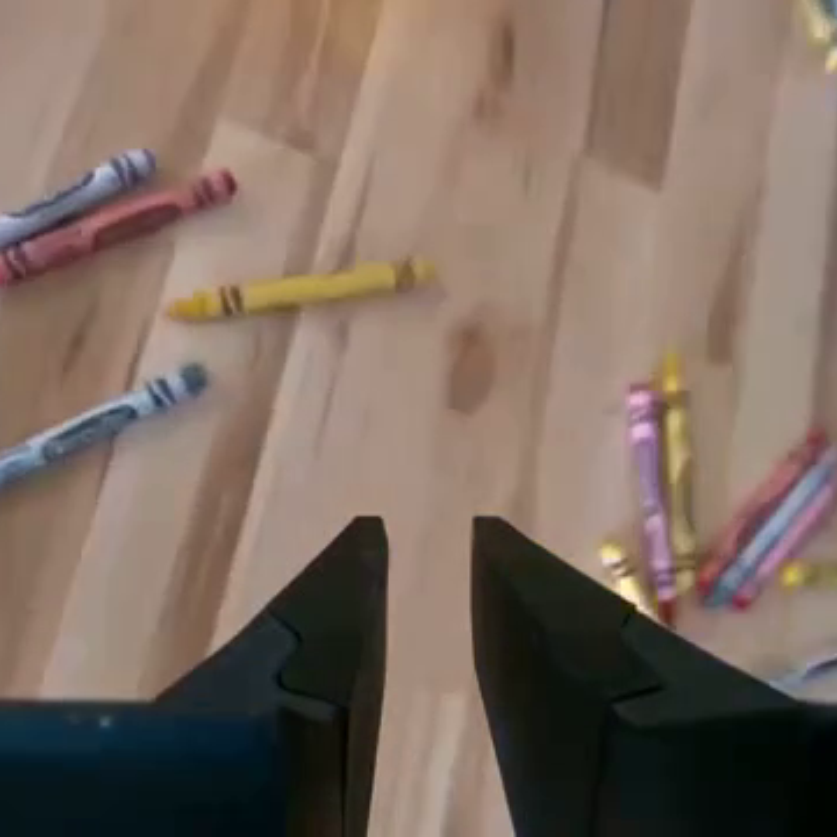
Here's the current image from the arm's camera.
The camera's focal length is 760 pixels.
Prompt: If a scanner bar swept this photo starting at its right side, which would it pass over sooner, the red crayon near x=119, y=222 or the yellow crayon near x=377, y=277?
A: the yellow crayon
B: the red crayon
Response: A: the yellow crayon

Prompt: If the yellow crayon near x=377, y=277 is to end up where the greyish crayon near x=177, y=387 is now, must it go right or left in the camera view?
A: right
B: left
Response: B: left

